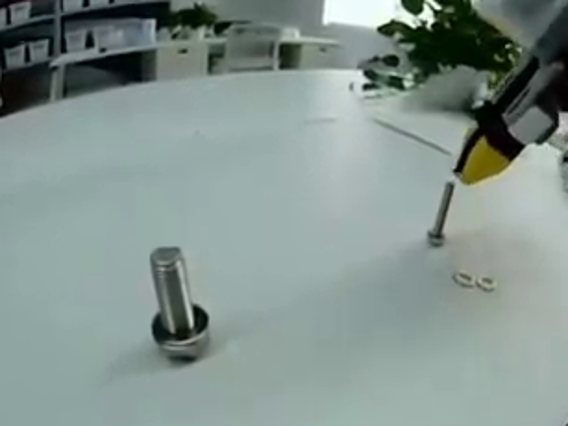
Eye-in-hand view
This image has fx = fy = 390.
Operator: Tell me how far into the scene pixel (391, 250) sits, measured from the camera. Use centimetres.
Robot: 33.5 cm
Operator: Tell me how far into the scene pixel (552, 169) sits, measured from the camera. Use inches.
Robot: 24.6 in
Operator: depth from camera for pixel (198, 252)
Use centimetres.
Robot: 32.2 cm
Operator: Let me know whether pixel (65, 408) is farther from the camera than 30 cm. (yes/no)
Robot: No
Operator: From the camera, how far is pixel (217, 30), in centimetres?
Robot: 340.1 cm
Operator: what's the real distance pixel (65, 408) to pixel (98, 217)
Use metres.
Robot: 0.227 m
